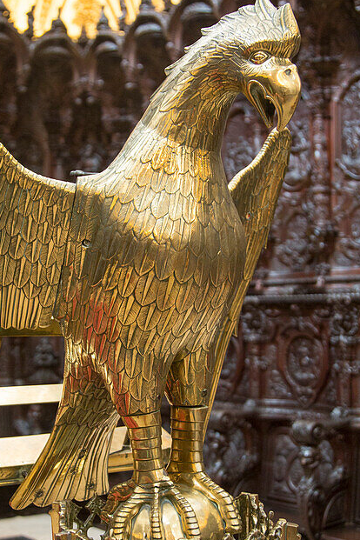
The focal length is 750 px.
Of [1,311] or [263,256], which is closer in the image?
[1,311]

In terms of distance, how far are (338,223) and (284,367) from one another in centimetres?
85

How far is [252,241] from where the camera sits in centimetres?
132

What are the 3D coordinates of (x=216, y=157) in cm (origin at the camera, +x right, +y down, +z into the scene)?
(6, -17, 116)

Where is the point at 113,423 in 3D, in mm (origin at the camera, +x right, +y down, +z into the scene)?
(-112, 258, 1250)

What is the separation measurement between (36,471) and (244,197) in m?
0.57

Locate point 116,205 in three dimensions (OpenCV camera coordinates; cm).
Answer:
(-9, -9, 108)

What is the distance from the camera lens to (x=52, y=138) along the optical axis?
529 cm

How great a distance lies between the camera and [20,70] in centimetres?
482

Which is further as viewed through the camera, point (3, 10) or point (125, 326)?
point (3, 10)

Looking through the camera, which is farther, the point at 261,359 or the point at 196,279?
the point at 261,359

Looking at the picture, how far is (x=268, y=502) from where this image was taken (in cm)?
418

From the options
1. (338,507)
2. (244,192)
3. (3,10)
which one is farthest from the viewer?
(3,10)

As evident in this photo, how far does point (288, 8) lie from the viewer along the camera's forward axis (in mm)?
1133

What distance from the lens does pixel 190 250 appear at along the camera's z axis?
3.49 ft

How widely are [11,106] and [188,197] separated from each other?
13.9 feet

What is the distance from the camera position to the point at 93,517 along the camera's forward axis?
47.1 inches

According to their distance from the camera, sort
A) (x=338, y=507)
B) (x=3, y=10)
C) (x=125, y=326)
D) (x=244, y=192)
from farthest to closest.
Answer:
(x=3, y=10)
(x=338, y=507)
(x=244, y=192)
(x=125, y=326)

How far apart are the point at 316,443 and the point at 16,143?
3046 millimetres

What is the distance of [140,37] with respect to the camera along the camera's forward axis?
442 centimetres

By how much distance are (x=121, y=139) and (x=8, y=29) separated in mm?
987

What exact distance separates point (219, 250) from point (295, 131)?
323 cm

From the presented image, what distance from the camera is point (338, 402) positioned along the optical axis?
3919mm
